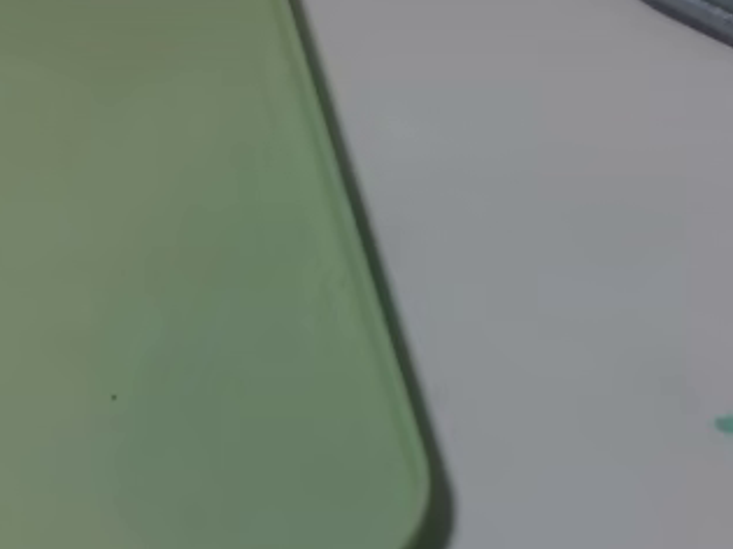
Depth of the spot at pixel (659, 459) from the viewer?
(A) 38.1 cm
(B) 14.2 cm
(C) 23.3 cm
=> (A)
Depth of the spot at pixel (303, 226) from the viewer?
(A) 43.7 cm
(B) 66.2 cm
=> (A)
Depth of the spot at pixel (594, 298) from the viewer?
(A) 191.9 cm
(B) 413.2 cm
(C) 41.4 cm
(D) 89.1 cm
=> (C)
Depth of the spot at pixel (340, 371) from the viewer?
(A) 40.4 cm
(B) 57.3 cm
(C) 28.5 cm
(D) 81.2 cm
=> (A)
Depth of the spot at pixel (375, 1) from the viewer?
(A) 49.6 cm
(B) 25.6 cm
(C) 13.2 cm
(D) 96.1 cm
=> (A)
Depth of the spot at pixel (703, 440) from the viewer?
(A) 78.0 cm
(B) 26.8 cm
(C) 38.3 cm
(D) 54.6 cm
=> (C)
